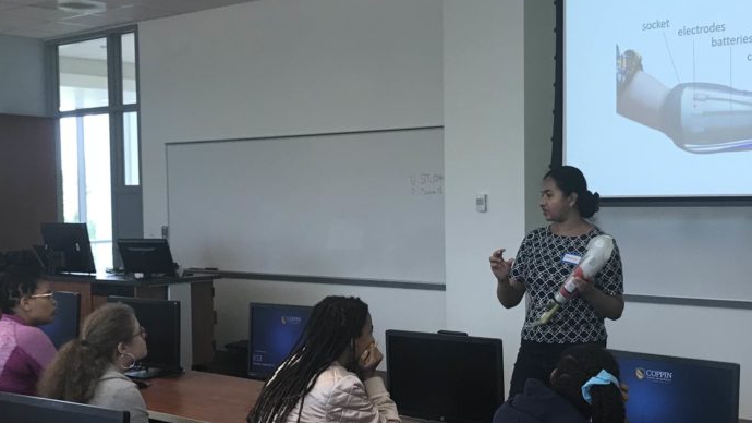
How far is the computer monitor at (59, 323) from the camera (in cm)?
545.3
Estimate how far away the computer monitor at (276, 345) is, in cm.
455.9
